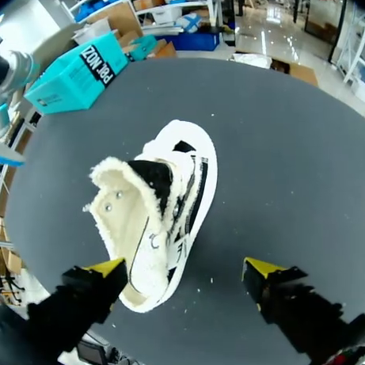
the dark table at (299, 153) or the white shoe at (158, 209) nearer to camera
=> the white shoe
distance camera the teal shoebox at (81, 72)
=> 295mm
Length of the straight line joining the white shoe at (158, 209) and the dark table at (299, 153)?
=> 249mm
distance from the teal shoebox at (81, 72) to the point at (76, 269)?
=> 449mm
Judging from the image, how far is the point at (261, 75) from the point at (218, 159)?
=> 266mm
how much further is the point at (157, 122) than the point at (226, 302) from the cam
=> 122mm
